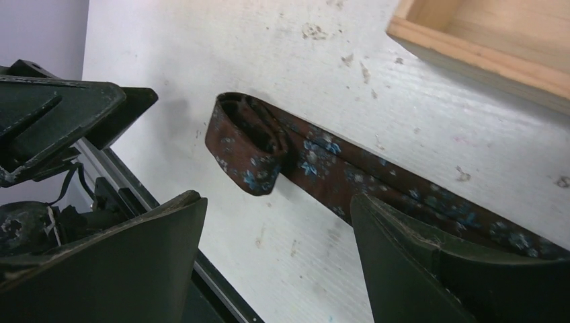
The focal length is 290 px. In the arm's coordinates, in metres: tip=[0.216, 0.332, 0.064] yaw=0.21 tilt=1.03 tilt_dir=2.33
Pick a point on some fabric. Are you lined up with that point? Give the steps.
Fabric: pixel (264, 142)
Where the gripper would land if lowered vertically: (326, 186)
Error right in the picture ≈ -0.043 m
Error up in the picture ≈ 0.029 m
Picture right, in the arm's axes = (cos(yaw), sin(yaw)) = (cos(0.21), sin(0.21)) = (0.978, 0.208)
Picture up, in the arm's axes = (-sin(yaw), cos(yaw)) = (-0.208, 0.978)
Move = error right × picture right + error up × picture up = -0.043 × (0.978, 0.208) + 0.029 × (-0.208, 0.978) = (-0.048, 0.019) m
Goal = tip + move = (0.216, 0.332) + (-0.048, 0.019) = (0.168, 0.351) m
Distance to move = √((-0.048)² + 0.019²) = 0.052 m
Lined up (within 0.02 m)? 0.052 ≥ 0.02, so no
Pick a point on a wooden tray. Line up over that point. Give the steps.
Wooden tray: pixel (497, 40)
Where the gripper would land if lowered vertically: (326, 186)
Error right in the picture ≈ 0.085 m
Error up in the picture ≈ 0.075 m
Picture right, in the arm's axes = (cos(yaw), sin(yaw)) = (cos(0.21), sin(0.21)) = (0.978, 0.208)
Picture up, in the arm's axes = (-sin(yaw), cos(yaw)) = (-0.208, 0.978)
Move = error right × picture right + error up × picture up = 0.085 × (0.978, 0.208) + 0.075 × (-0.208, 0.978) = (0.068, 0.091) m
Goal = tip + move = (0.216, 0.332) + (0.068, 0.091) = (0.284, 0.423) m
Distance to move = √(0.068² + 0.091²) = 0.114 m
Lined up to begin with (within 0.02 m)? 0.114 ≥ 0.02, so no
